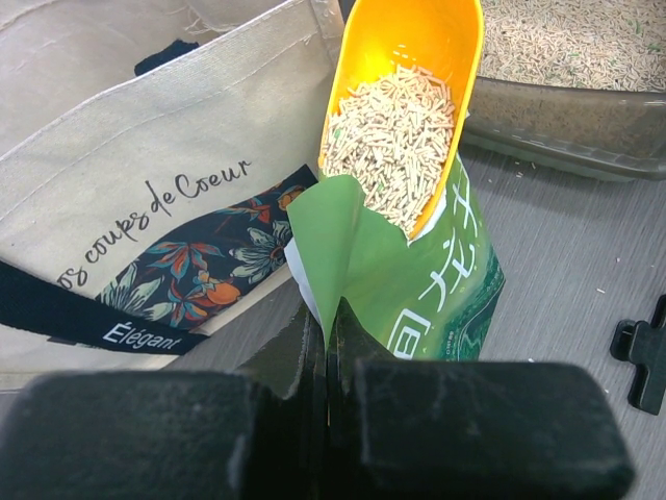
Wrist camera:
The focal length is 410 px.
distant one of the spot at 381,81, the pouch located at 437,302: pouch located at 437,302
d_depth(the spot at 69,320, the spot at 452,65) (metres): 0.11
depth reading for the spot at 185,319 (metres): 0.36
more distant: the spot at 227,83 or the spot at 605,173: spot at 605,173
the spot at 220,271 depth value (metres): 0.35
